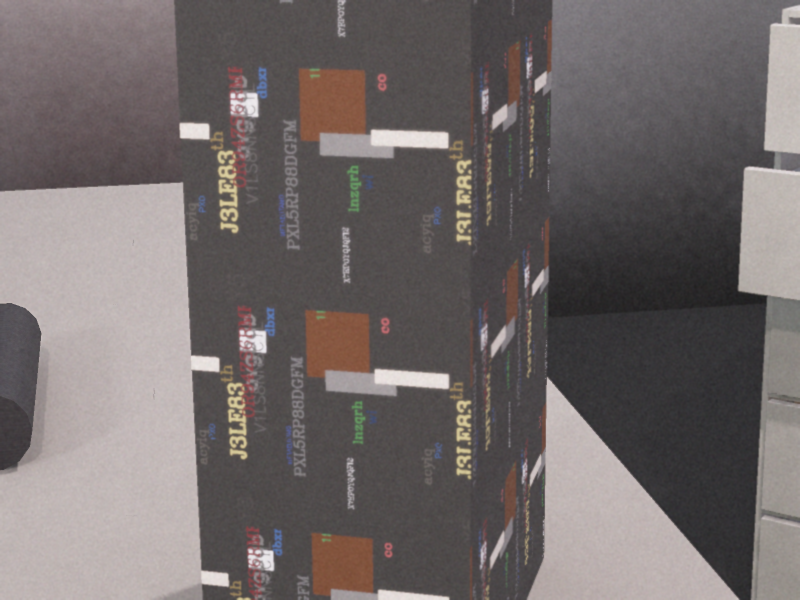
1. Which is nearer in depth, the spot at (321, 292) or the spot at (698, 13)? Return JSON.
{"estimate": "spot at (321, 292)"}
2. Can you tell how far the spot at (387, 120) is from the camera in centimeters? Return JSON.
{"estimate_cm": 34.4}
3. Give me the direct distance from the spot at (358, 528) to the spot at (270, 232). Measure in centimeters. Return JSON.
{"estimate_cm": 7.0}
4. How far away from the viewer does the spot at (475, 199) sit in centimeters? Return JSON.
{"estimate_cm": 34.9}
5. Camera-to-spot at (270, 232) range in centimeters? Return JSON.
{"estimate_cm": 35.8}
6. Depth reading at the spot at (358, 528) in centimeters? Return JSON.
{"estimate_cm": 37.2}
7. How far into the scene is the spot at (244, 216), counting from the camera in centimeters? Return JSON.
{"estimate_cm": 35.8}
